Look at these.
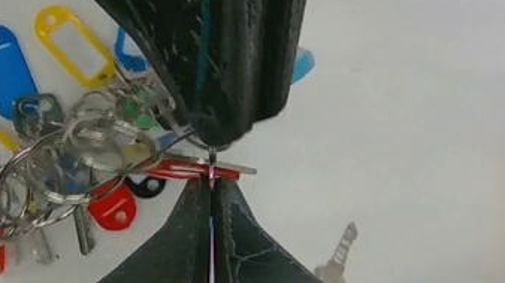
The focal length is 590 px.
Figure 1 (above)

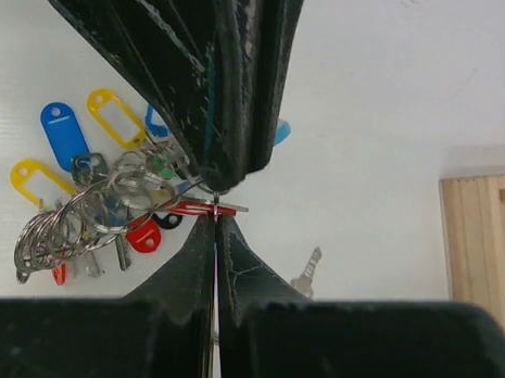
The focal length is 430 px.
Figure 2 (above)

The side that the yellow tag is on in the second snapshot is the left.
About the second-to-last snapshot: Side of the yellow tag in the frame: left.
